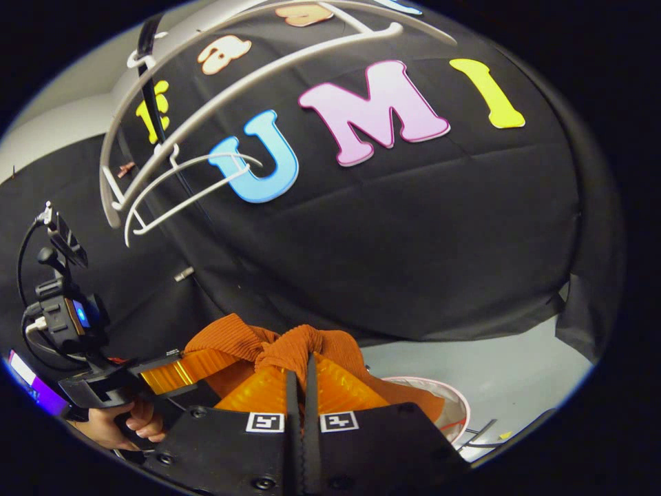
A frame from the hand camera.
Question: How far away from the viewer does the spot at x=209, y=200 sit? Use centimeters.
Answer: 74.5

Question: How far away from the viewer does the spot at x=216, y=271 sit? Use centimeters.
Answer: 91.0

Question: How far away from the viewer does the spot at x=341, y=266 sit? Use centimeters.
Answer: 73.9

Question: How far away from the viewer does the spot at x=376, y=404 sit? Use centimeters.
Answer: 7.8

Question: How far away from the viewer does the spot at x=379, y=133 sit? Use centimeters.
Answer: 49.7

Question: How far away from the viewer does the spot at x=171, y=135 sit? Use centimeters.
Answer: 60.7

